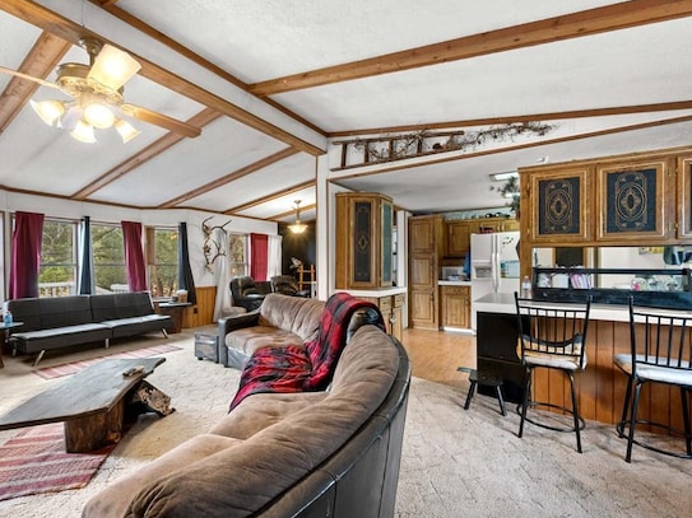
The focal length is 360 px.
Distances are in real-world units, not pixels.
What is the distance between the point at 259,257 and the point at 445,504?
290 inches

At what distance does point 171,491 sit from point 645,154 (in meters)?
3.49

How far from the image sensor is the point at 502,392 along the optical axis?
311 cm

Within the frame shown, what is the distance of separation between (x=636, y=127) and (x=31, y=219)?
7389mm

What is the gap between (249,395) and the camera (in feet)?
7.43

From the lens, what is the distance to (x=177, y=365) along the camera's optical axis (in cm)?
432

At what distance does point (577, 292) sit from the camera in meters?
2.84

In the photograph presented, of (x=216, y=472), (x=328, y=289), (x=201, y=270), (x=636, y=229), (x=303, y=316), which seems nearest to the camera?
(x=216, y=472)

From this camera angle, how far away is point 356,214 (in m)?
4.69

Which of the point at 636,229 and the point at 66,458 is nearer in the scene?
the point at 66,458

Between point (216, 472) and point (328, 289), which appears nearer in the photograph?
point (216, 472)

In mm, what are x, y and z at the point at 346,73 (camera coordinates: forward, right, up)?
(2731, 0, 1409)

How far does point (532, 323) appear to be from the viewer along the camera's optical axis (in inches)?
116

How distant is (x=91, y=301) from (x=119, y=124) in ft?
12.6

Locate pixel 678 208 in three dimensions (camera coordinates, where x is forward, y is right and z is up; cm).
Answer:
(261, 243, 37)

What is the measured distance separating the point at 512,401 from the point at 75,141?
5.23m

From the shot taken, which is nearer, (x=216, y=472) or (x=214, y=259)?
(x=216, y=472)

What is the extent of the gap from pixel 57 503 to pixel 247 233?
6853 millimetres

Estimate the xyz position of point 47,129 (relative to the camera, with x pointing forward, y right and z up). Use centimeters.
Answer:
(364, -302, 131)

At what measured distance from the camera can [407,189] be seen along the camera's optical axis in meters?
5.10

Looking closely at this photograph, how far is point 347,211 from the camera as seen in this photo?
15.4 feet

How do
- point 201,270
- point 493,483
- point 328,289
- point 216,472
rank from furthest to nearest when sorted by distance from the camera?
point 201,270
point 328,289
point 493,483
point 216,472

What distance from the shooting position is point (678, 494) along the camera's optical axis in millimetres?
1884
